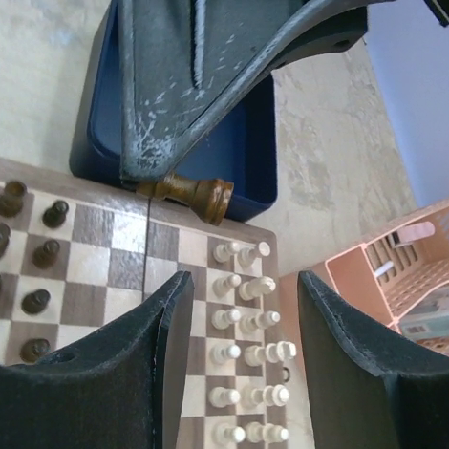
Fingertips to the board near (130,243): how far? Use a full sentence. The gap from the gripper tips to the board is around 20.6 cm.
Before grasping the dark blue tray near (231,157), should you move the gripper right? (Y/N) N.
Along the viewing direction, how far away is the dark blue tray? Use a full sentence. Along the camera's viewing axis, the dark blue tray is 46.5 cm out.
